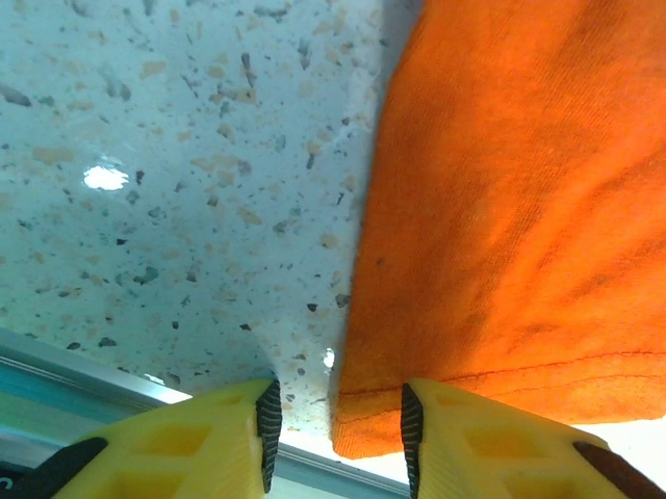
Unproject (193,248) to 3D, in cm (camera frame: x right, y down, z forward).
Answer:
(-2.6, 0.0, 7.6)

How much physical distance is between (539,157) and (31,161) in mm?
92

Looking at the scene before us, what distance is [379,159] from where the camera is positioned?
75mm

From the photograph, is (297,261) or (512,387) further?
(512,387)

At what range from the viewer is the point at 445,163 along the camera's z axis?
7.8cm

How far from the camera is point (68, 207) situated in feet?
0.228

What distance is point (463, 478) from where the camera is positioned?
0.176 ft

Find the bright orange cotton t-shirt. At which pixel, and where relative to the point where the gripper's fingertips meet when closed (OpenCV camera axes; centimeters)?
(510, 208), offset (3.5, -4.3, -1.0)

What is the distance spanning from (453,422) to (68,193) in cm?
7.7

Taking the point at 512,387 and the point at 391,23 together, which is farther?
the point at 512,387

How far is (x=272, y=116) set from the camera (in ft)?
0.227

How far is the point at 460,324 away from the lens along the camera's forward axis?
0.298 feet

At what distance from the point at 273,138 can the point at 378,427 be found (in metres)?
0.072

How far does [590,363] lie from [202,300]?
0.096 meters

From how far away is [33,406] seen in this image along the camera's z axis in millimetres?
82

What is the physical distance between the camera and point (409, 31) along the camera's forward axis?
0.068 meters

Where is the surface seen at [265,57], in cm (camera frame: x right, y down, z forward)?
(-1.1, -3.1, 6.6)
